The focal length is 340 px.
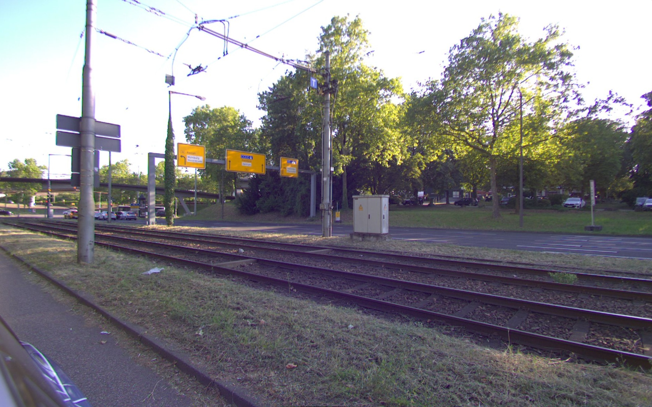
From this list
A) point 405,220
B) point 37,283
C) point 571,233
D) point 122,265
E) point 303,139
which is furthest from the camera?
point 303,139

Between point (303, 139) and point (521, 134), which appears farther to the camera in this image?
point (303, 139)

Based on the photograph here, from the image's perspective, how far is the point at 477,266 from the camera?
876cm

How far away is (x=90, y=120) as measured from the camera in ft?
27.2

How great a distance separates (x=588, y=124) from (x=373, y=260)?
22.2m

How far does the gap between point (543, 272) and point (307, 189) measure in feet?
118

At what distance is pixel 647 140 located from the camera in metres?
38.5

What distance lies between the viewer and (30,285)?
6647mm

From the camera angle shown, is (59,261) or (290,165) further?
(290,165)

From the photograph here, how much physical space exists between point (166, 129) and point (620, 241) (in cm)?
2840

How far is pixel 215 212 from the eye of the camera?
59998mm

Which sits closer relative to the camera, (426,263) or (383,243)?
(426,263)

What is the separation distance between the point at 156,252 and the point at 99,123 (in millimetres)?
5284

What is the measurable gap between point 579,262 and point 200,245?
1319cm

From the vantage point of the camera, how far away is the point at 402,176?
49.5 metres

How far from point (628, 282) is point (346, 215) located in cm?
3260

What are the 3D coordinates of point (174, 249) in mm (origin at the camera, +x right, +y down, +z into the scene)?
(-5537, 1714, 12765)

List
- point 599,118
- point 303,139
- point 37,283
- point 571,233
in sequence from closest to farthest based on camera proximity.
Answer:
1. point 37,283
2. point 571,233
3. point 599,118
4. point 303,139

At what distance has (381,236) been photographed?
1269 centimetres

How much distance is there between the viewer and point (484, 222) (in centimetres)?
2810

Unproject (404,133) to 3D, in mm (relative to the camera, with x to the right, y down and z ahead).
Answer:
(7814, -6271, 31731)

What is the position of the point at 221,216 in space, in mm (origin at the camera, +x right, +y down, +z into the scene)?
(-15427, 2118, 52563)

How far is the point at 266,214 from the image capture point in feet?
159
